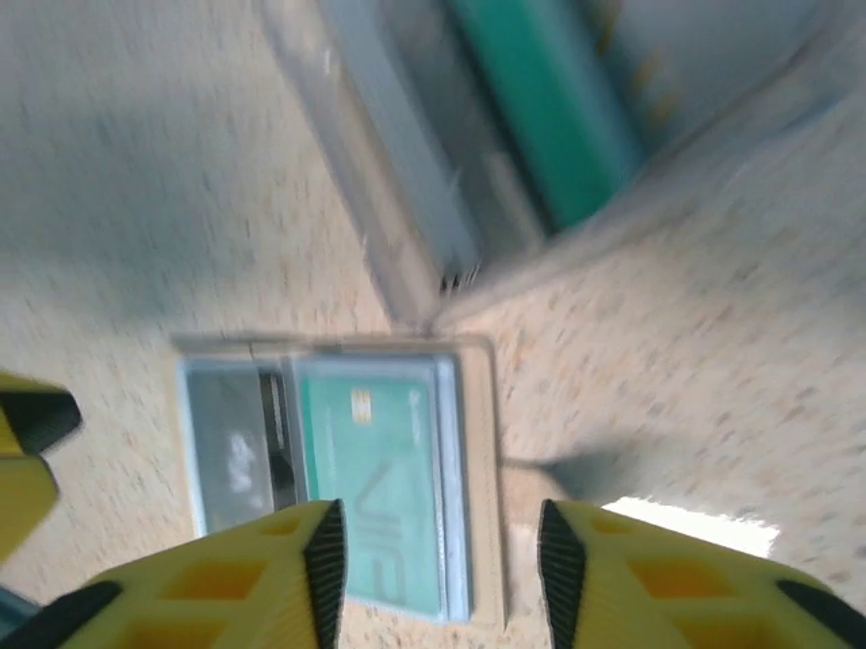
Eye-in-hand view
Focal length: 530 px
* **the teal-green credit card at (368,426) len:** 9 centimetres
